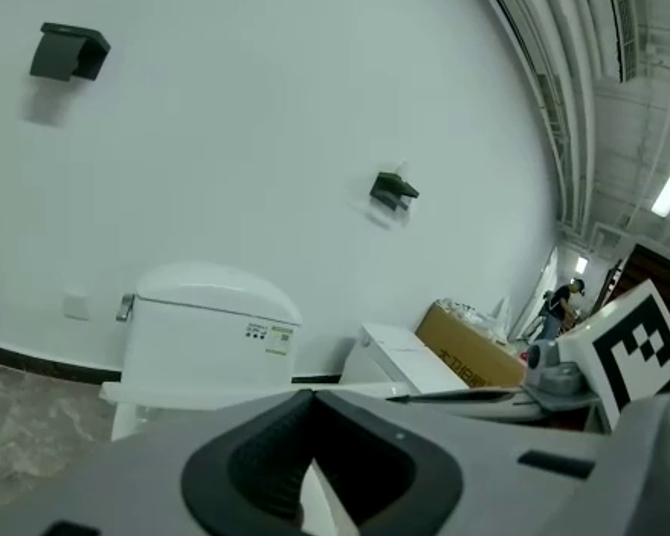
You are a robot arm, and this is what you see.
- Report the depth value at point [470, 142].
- 113.4 centimetres
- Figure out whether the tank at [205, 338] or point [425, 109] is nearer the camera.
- the tank at [205, 338]
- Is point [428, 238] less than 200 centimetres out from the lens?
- yes
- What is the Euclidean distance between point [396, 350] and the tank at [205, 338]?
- 77.0 centimetres
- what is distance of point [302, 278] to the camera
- 89.2 centimetres
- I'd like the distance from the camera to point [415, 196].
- 91.5 centimetres
